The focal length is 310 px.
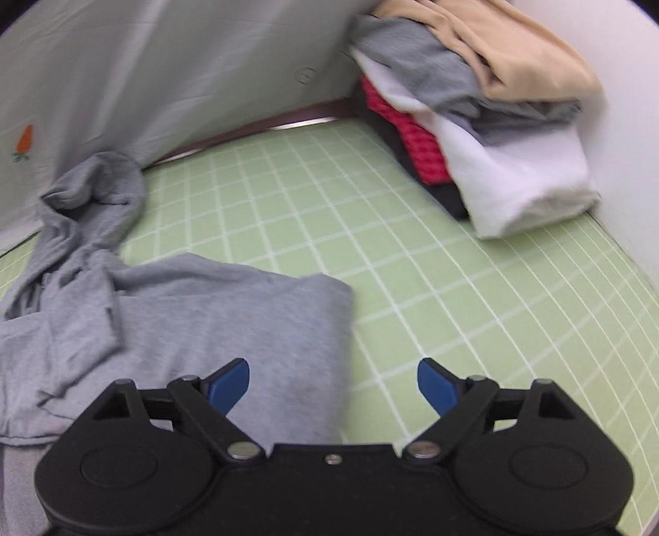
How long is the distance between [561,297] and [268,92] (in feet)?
1.479

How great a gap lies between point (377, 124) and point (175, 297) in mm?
336

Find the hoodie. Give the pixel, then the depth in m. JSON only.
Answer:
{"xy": [198, 326], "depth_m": 0.221}

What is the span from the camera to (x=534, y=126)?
0.267 m

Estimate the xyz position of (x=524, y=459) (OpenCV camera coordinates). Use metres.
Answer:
(0.038, 0.036, 0.045)

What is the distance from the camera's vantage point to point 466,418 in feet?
0.213

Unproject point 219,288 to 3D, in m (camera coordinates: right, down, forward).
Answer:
(-0.098, 0.005, 0.245)

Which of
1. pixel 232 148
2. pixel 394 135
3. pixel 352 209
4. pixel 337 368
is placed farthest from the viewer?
pixel 232 148

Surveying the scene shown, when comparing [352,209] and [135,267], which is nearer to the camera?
[135,267]

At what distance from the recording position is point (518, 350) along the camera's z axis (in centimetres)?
21.2

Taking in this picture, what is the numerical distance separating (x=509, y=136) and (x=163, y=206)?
0.422 m

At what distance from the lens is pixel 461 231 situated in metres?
0.296

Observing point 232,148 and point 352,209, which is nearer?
point 352,209

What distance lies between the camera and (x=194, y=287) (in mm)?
242

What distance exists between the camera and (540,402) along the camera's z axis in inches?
2.77

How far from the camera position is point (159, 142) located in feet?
1.167

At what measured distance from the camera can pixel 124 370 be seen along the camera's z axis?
0.572ft

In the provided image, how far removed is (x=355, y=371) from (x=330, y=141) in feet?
1.127
